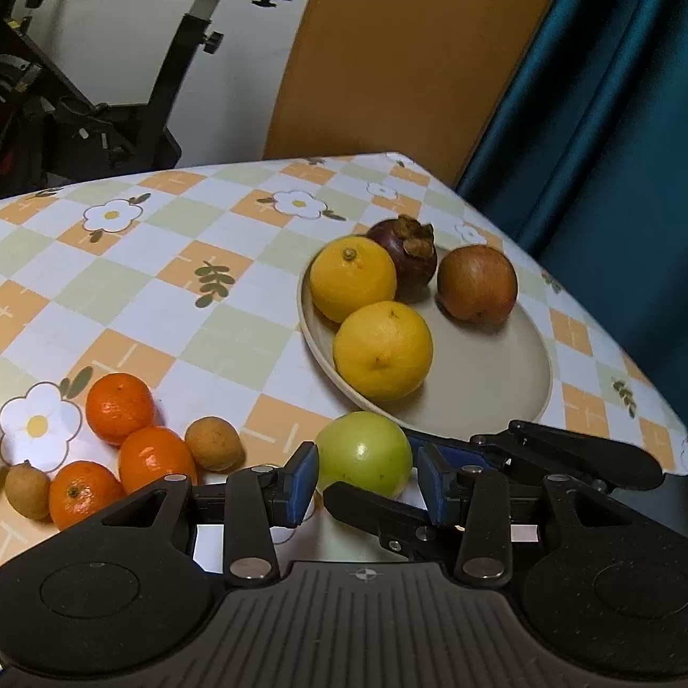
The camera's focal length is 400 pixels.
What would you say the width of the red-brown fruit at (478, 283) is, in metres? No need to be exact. About 0.06 m across.
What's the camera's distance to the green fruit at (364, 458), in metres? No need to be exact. I'd estimate 0.15 m.
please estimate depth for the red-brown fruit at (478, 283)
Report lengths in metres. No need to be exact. About 0.26 m.
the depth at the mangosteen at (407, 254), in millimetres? The camera is 251 mm from the mangosteen at (407, 254).
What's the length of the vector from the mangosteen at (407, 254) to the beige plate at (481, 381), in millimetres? roughly 98 mm
